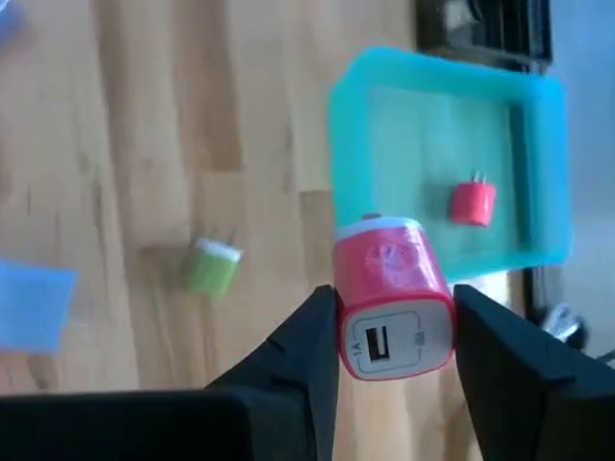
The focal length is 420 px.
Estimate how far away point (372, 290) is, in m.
0.095
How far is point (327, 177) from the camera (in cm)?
36.1
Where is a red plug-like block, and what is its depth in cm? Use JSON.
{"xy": [390, 293], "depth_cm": 9.3}
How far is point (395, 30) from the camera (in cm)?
39.7
